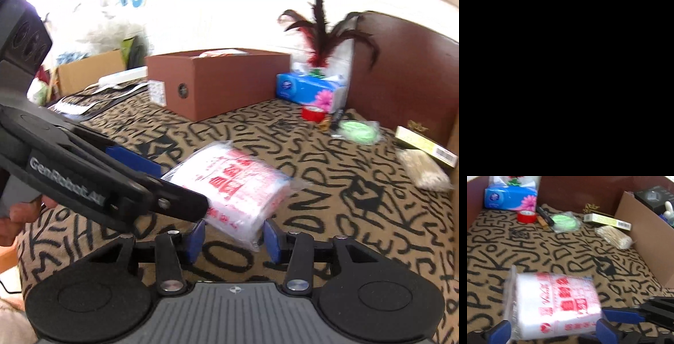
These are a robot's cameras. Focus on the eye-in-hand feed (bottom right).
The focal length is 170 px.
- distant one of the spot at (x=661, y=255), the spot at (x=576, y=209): the spot at (x=576, y=209)
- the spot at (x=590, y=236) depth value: 15.9 inches
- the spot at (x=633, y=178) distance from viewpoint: 19.4 inches
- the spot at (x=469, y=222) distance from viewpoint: 11.6 inches
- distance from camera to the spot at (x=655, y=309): 6.7 inches
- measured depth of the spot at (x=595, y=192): 20.0 inches
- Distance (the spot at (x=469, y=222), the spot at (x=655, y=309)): 13.9 inches
